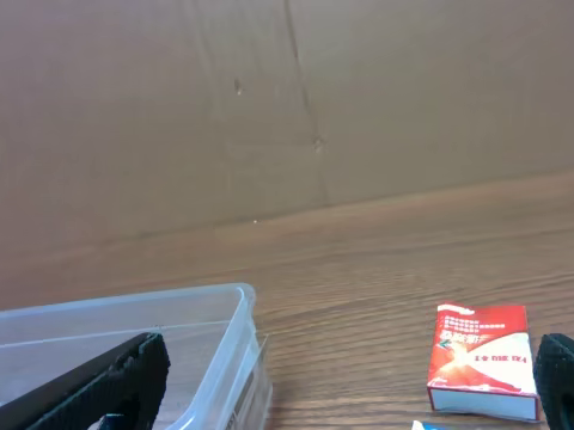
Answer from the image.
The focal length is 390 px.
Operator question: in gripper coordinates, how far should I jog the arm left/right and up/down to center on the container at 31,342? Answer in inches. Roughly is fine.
left: 11 in; down: 7 in

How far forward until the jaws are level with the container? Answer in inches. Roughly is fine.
7 in

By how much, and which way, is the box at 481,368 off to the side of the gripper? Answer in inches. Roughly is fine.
right: 4 in

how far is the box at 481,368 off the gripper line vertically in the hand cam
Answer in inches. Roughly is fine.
down: 6 in

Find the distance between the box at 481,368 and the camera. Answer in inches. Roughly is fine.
11 in

